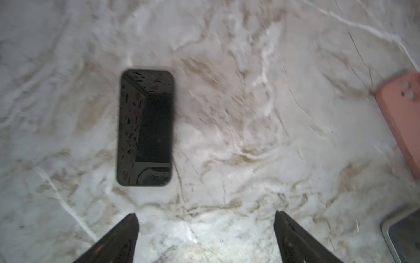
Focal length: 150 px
- Which way should the end effector shift to line up with the dark phone at (145, 127), left or right?
- left
- Would the hand remain short of the dark phone at (145, 127) following a 25 cm forward move along its axis?
- no
